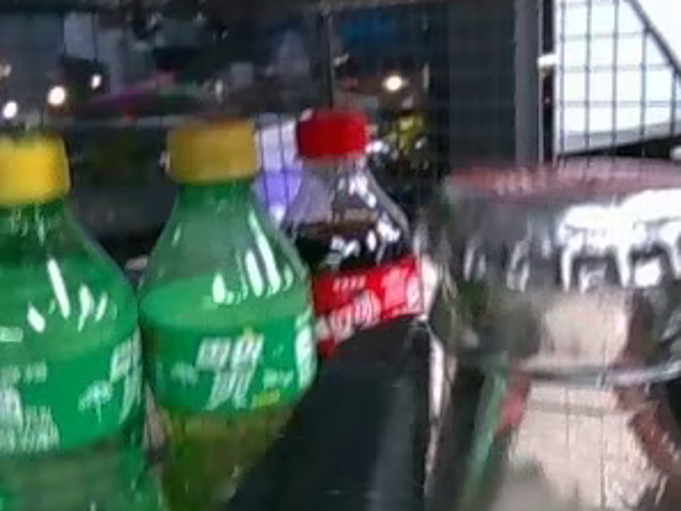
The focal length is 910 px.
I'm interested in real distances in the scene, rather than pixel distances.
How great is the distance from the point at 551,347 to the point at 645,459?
0.014 metres

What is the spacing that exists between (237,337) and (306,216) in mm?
67

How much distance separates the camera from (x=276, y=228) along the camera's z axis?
13.63 inches

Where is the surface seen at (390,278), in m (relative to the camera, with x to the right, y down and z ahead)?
(0.022, 0.009, 0.374)

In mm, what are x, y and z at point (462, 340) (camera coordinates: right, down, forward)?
(11, 8, 81)

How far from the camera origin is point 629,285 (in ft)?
0.243

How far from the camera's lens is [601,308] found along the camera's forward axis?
0.246ft

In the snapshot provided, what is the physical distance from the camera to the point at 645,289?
74 millimetres

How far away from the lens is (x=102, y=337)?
308 mm

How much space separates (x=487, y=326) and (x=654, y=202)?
1.8cm

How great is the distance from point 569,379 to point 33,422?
0.253 m

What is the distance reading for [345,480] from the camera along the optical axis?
2.68 inches

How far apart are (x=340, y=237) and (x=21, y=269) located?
0.389ft

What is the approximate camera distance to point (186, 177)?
32.3 centimetres

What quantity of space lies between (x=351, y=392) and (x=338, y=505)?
1.7 cm

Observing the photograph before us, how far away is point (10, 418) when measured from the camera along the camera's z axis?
298mm

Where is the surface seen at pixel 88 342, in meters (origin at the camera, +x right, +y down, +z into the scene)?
(-0.079, 0.028, 0.304)

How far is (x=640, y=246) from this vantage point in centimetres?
7.4
